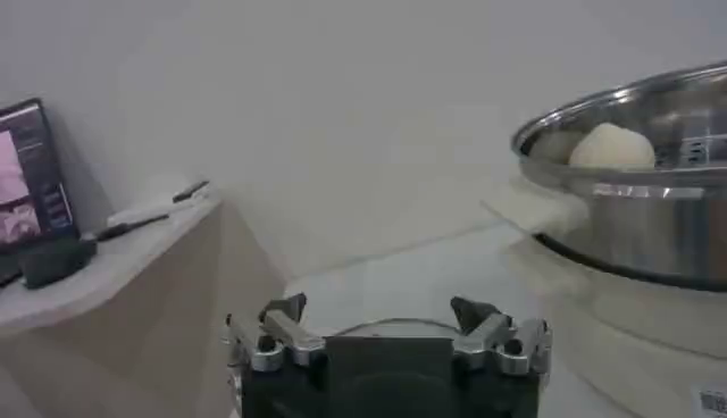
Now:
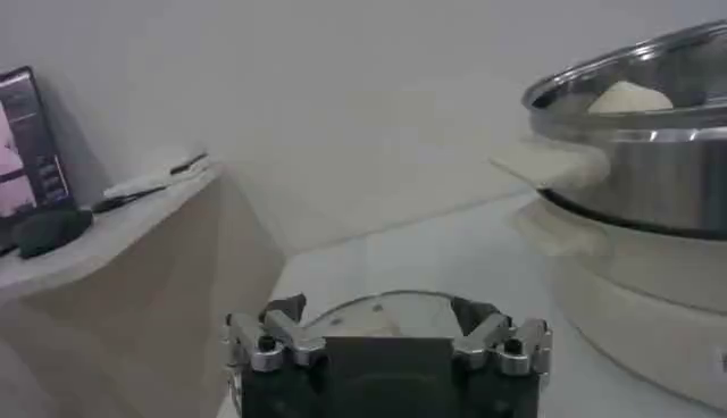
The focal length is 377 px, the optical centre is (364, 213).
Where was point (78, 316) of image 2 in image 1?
[77, 340]
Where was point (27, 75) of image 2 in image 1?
[36, 107]
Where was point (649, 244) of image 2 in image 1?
[630, 288]
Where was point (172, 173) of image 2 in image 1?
[175, 201]
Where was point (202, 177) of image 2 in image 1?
[204, 206]
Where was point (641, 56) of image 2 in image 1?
[621, 98]
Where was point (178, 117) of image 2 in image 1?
[181, 146]
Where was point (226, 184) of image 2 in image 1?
[226, 211]
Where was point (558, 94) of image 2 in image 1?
[544, 133]
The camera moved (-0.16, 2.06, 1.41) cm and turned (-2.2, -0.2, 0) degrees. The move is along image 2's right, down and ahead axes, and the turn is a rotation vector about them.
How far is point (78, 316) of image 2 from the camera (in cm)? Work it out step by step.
In image 1: (77, 340)
Lens distortion: small
Without the rotation = (77, 340) rotated by (2.2, 0.2, 0) degrees = (83, 324)
Parallax in y = 324 - 316 = 8 px, too small to triangulate
Depth by eye: about 77.5 cm
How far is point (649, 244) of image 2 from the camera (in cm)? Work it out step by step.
In image 1: (630, 288)
Lens distortion: small
Without the rotation = (630, 288) rotated by (2.2, 0.2, 0) degrees = (630, 273)
Parallax in y = 273 - 244 = 29 px
Pixels from centre = 273 - 213 = 60 px
Depth = (focal length * move down - pixels from centre * move ahead) / parallax = (377 * 2.06 - 60 * 1.41) / 29 = (776.62 - 84.6) / 29 = 692.02 / 29 = 23.9 cm
